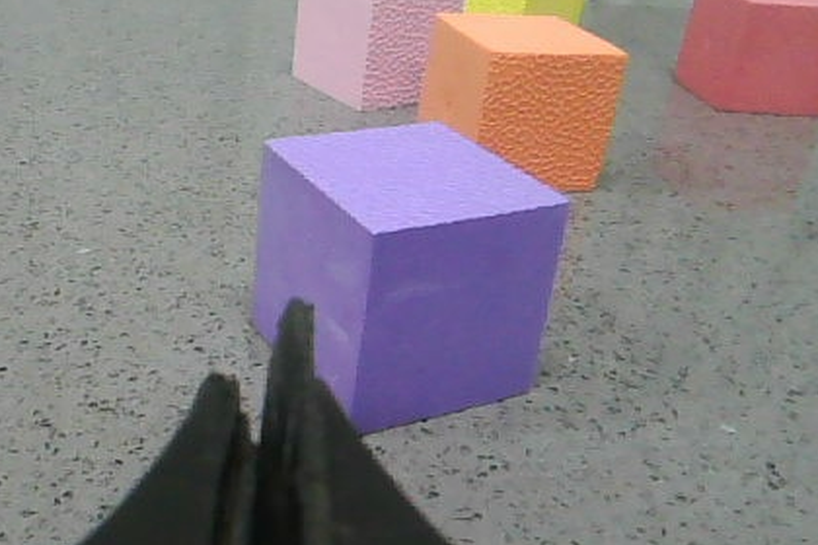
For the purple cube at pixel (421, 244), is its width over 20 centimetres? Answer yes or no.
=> No.
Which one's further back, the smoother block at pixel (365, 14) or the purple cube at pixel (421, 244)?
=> The smoother block.
